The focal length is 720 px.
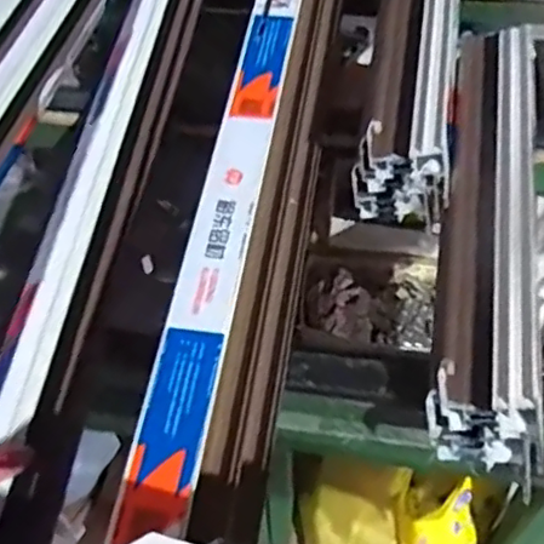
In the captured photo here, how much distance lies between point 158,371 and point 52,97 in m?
0.49

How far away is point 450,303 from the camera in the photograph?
63.2cm

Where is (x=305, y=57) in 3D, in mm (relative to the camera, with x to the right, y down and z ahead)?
(37, -238, 798)

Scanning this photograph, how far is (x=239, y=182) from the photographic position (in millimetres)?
600

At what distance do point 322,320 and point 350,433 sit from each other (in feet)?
0.46

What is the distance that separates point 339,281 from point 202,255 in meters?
0.34

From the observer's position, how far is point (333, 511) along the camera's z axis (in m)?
1.05

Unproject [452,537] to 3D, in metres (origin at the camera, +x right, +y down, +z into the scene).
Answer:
(0.252, 0.372, 1.018)

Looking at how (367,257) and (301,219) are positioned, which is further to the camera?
(367,257)

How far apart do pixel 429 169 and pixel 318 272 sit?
0.23 metres

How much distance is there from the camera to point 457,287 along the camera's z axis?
639 mm

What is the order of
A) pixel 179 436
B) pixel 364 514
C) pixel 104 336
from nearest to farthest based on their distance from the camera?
pixel 179 436 → pixel 104 336 → pixel 364 514

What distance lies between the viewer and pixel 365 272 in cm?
87.4

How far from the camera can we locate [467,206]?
2.302 ft

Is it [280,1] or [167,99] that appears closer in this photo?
[280,1]

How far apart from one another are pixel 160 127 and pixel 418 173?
30.4cm

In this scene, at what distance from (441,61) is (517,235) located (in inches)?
9.16

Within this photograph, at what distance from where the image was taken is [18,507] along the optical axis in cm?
56.3

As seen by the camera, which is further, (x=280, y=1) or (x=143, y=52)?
(x=143, y=52)

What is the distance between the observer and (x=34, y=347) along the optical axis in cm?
61.8

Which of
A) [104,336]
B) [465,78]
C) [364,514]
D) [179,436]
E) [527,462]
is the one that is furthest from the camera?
[364,514]

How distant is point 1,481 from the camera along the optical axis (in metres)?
0.55

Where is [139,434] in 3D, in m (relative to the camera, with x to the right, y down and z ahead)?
(-0.086, 0.106, 0.465)
